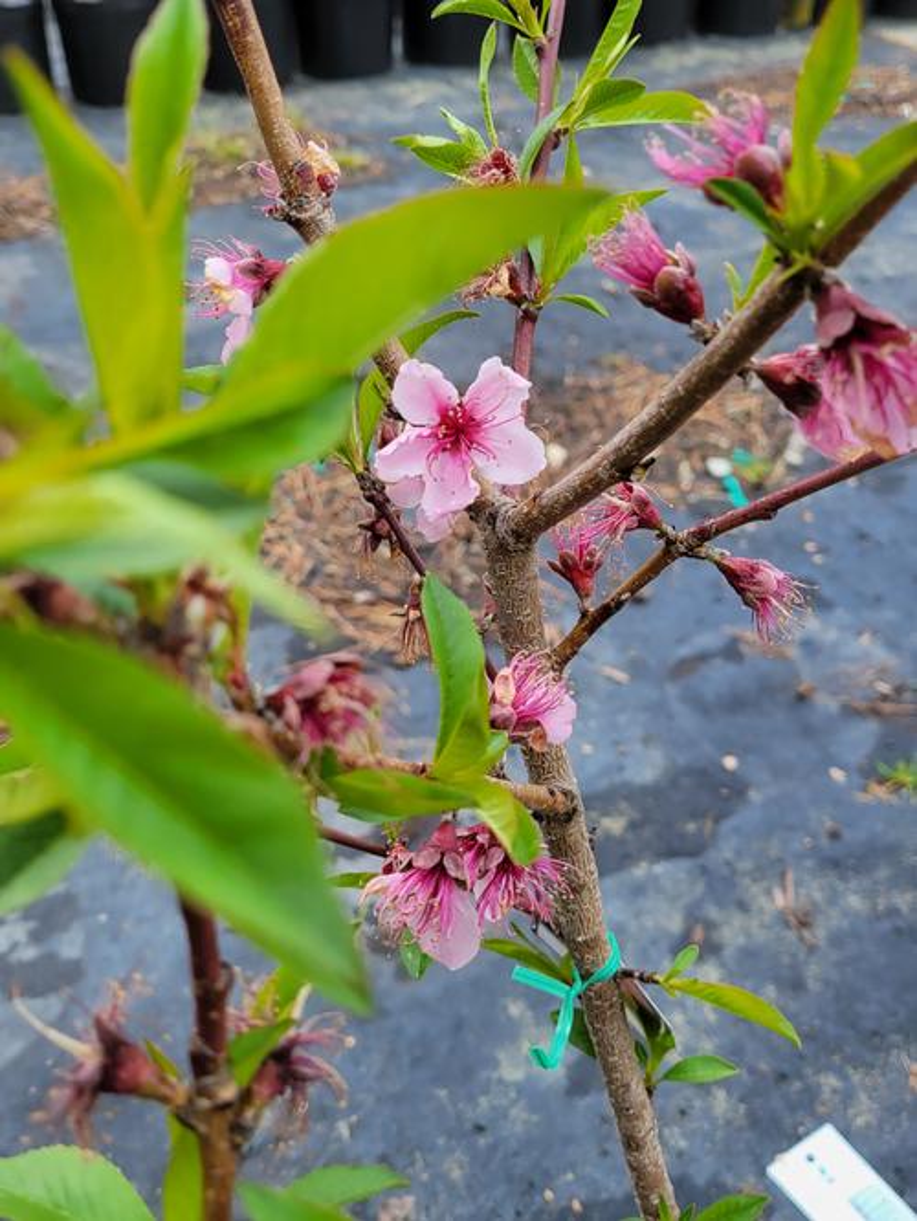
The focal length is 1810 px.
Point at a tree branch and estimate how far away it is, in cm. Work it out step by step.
Location: (697, 541)
Endpoints: (551, 655), (873, 453)
Size in pixels = √((873 - 551)² + (655 - 453)²) = 380 px
Physical size ≈ 9.4 cm
Depth = focal length × physical size / size in pixels = 1810 × 9.4 / 380 = 44.8 cm
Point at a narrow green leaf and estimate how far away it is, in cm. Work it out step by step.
Location: (457, 681)
Endpoints: (437, 578), (468, 770)
Size in pixels = √((468 - 437)² + (770 - 578)²) = 194 px
Physical size ≈ 4.1 cm
Depth = focal length × physical size / size in pixels = 1810 × 4.1 / 194 = 38.3 cm
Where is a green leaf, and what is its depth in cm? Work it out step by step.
Location: (380, 283)
Endpoints: (211, 404), (593, 191)
Size in pixels = √((593 - 211)² + (404 - 191)²) = 437 px
Physical size ≈ 7.0 cm
Depth = focal length × physical size / size in pixels = 1810 × 7.0 / 437 = 29.0 cm
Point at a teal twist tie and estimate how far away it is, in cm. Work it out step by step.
Location: (565, 1001)
Endpoints: (532, 1058), (609, 930)
Size in pixels = √((609 - 532)² + (1058 - 930)²) = 149 px
Physical size ≈ 4.3 cm
Depth = focal length × physical size / size in pixels = 1810 × 4.3 / 149 = 52.2 cm
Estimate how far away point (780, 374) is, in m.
0.373
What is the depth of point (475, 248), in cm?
28.9
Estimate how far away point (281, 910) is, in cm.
27.0
